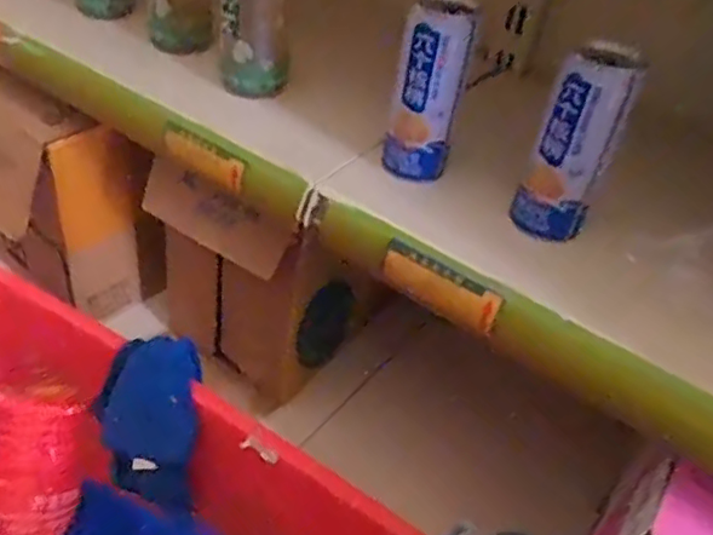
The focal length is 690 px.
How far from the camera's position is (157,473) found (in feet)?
2.108

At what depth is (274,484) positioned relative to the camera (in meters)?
0.605

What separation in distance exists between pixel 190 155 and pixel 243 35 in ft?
0.373

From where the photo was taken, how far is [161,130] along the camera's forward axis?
603 mm

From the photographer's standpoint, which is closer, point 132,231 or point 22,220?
point 22,220

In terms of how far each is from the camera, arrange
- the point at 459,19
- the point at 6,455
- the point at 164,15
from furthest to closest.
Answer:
the point at 164,15 > the point at 459,19 > the point at 6,455

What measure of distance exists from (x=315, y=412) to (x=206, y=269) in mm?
237

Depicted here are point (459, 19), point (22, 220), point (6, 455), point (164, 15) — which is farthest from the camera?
point (22, 220)

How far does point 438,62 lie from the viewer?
1.608 feet

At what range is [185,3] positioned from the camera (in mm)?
644

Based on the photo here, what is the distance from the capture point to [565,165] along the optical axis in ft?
1.553

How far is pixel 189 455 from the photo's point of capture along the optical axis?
632 mm

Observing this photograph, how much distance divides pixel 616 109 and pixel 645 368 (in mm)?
163

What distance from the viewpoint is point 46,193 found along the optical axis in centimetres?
73.9

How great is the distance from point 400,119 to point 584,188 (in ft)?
0.474

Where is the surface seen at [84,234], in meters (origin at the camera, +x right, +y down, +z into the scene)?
(-0.329, -0.040, 0.810)

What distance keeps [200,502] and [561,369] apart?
1.168ft

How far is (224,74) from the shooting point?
0.627 meters

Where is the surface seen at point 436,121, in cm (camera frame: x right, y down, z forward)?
(5.9, -10.9, 52.0)

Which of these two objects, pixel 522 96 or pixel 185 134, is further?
pixel 522 96

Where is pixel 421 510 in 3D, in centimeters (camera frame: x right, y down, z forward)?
(8.6, 32.4, 91.8)

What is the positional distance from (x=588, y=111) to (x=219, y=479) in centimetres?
43.9

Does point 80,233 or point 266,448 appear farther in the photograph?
point 80,233
